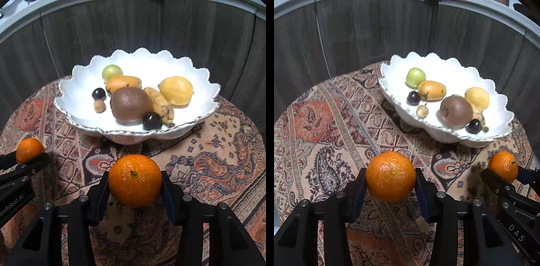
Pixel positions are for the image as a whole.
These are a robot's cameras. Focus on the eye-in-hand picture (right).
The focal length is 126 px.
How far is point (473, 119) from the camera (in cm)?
18.5
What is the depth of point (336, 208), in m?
0.060
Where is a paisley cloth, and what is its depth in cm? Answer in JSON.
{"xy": [320, 133], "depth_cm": 20.1}
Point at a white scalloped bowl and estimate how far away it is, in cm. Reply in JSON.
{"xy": [494, 96], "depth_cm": 20.9}
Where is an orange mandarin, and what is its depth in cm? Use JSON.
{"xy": [391, 176], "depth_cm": 9.2}
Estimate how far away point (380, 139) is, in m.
0.198
